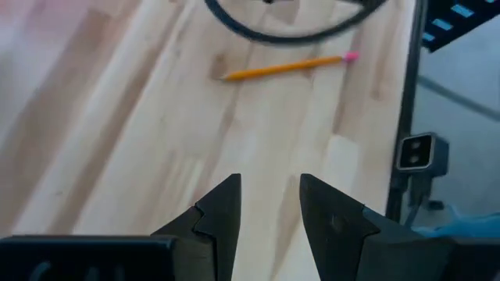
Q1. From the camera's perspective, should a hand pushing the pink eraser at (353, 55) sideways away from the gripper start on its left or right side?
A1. Left.

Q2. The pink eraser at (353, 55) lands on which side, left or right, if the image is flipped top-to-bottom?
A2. Right.

